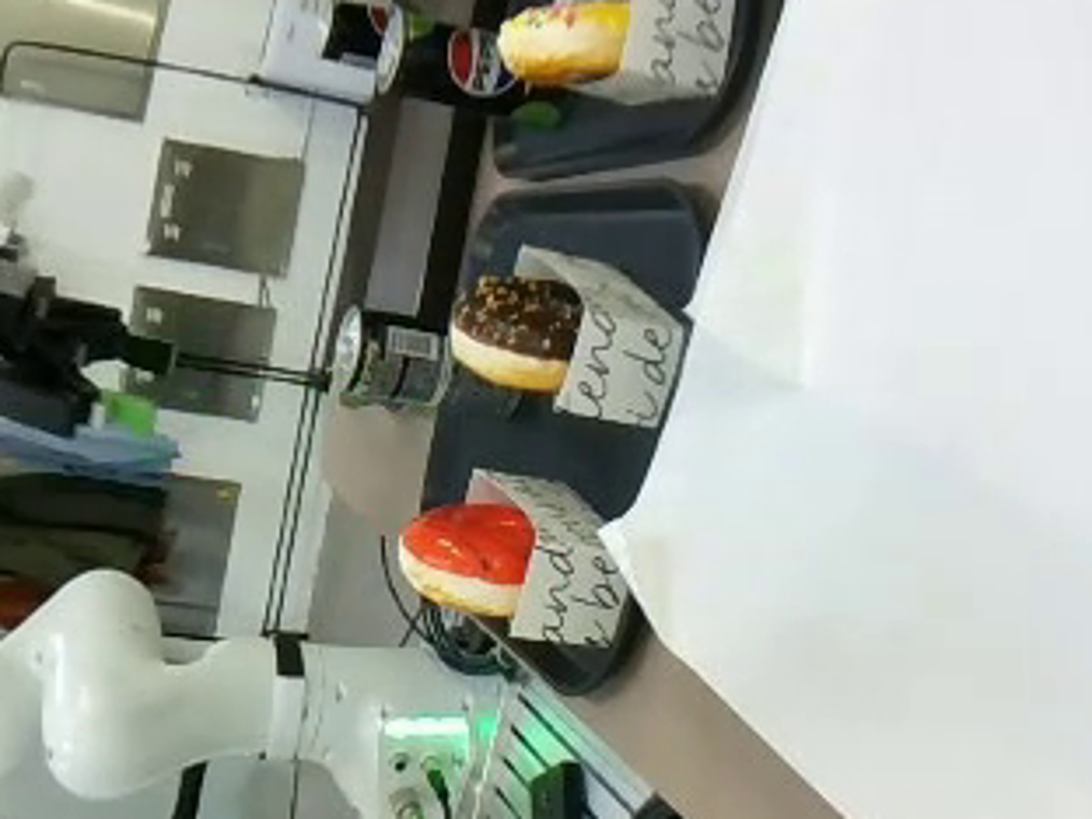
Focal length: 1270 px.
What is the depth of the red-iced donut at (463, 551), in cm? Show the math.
True size ≈ 5.5 cm
Opposite edges: (467, 505), (467, 610)
Apparent size = 610 - 505 = 105 px
Distance = focal length × true size / apparent size = 1270 × 5.5 / 105 = 66.5 cm
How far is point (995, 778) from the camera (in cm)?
34.4
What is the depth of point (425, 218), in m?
1.01
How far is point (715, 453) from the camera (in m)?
0.49
